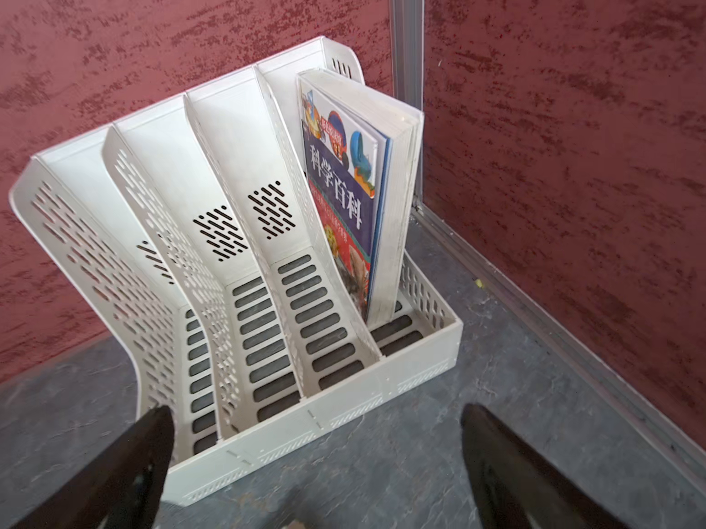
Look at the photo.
Project the fingertip-to-organizer near (169, 211) vector onto the approach axis: how long is it?
[A] 187 millimeters
[B] 294 millimeters
Answer: [B]
Say whether the arm needs to shift left or right to align with the organizer near (169, 211).
[A] right
[B] left
Answer: [B]
